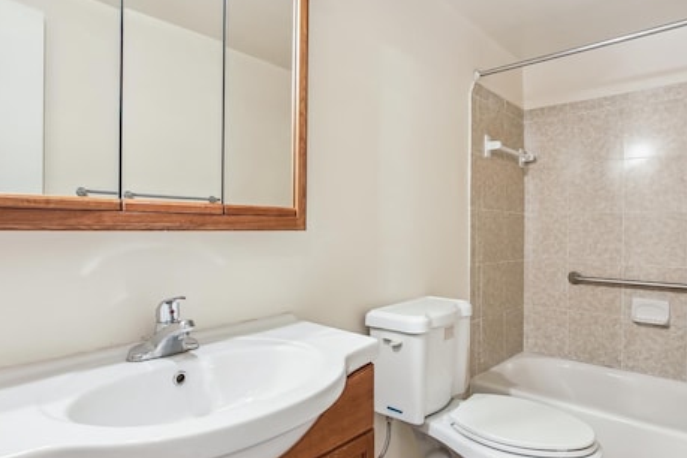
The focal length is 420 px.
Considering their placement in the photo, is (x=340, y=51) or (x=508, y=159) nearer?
(x=340, y=51)

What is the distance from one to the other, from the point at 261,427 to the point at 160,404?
1.18 ft

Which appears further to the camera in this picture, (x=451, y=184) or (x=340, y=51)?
(x=451, y=184)

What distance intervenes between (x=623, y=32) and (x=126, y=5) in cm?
242

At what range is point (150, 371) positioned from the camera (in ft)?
3.00

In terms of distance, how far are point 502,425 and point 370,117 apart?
120 cm

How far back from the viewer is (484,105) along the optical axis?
2.25 meters

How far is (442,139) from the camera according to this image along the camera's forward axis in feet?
6.46

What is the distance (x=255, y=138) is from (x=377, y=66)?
26.4 inches

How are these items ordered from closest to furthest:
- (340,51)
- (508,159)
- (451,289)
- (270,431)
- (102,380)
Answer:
1. (270,431)
2. (102,380)
3. (340,51)
4. (451,289)
5. (508,159)

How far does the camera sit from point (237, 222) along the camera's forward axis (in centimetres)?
116

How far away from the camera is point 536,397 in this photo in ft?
6.39

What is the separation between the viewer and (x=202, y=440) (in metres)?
0.62

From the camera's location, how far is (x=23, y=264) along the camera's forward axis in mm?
903

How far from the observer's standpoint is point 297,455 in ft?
2.86

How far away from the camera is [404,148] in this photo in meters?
1.77

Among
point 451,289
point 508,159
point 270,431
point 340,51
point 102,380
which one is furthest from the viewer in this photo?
point 508,159

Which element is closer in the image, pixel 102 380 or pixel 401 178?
pixel 102 380

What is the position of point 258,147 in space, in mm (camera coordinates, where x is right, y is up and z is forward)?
(-244, 239, 1251)

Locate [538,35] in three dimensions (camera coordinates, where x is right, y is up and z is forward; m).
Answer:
(1.15, 1.14, 2.38)

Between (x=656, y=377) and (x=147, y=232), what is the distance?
2.49 m

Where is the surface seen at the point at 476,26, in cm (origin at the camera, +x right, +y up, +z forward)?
(73, 111, 223)

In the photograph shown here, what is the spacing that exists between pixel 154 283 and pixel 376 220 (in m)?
0.84
